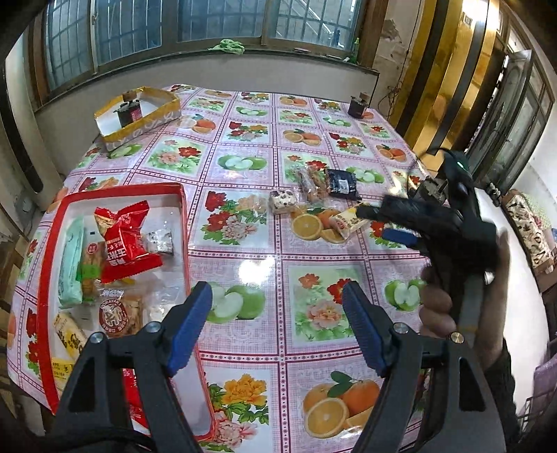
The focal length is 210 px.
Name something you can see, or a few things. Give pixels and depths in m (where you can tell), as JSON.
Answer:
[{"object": "dark blue packet", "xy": [343, 182], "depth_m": 0.343}, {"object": "red packet", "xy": [125, 236], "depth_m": 0.169}, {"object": "cream-yellow packet", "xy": [348, 221], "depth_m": 0.293}, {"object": "white nougat block", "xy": [283, 200], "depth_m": 0.302}, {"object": "yellow-edged box", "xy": [139, 118]}, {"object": "red-rimmed tray", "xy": [52, 278]}]

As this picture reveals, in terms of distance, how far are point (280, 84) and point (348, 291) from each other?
4.560 feet

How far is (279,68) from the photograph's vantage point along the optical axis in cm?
103.3

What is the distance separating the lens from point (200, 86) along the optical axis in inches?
41.52

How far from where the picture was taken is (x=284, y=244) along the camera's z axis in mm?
279

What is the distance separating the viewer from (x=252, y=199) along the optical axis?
1.049ft

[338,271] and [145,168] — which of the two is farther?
[145,168]

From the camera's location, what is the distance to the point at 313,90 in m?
1.164

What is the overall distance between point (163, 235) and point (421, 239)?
31.8 centimetres

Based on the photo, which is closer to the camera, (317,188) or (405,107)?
(317,188)

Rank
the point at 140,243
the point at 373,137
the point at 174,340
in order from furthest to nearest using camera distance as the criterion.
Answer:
the point at 373,137 > the point at 140,243 > the point at 174,340

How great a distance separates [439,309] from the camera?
14.3cm

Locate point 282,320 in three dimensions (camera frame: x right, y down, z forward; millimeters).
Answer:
(7, 98, 219)

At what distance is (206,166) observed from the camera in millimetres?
351

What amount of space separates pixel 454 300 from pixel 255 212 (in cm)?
27.0

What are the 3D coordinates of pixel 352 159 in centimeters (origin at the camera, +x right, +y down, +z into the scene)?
(16.6, -15.4, 42.7)

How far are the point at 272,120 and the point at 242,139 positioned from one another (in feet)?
0.448

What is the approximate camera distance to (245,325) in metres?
0.211
